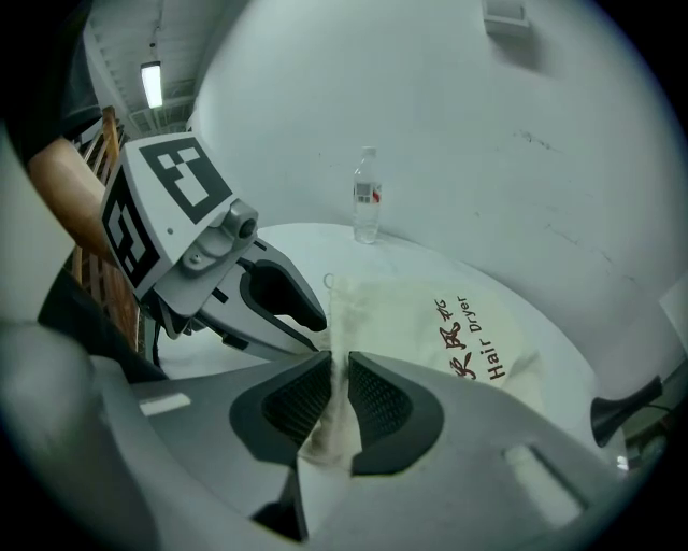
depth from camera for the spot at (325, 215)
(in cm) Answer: about 61.1 cm
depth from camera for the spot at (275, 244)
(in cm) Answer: about 42.3 cm
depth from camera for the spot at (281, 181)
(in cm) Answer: about 69.6 cm
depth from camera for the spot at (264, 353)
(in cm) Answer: about 10.3 cm
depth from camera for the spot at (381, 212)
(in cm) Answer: about 45.2 cm
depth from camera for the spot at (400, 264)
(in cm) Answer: about 34.9 cm
